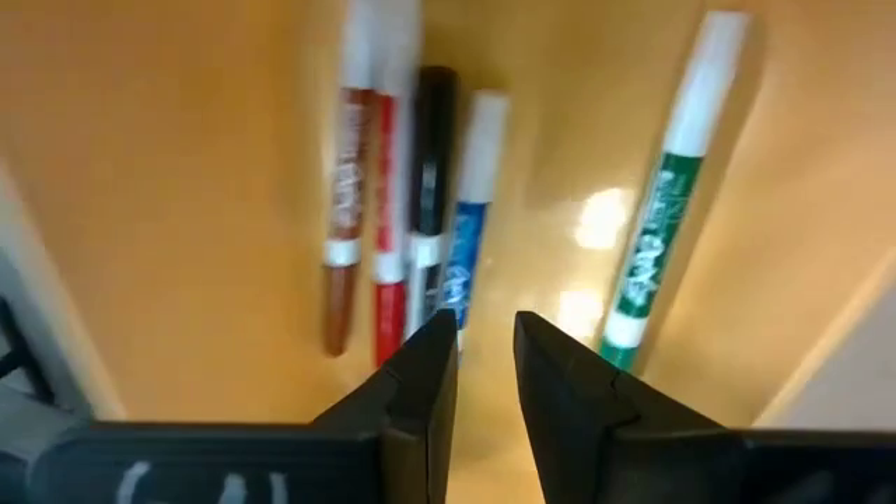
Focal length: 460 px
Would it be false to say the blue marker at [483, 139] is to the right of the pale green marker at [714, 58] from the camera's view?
yes
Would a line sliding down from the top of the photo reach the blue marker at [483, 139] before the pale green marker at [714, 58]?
no
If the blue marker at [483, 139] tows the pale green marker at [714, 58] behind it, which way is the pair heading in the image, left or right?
left
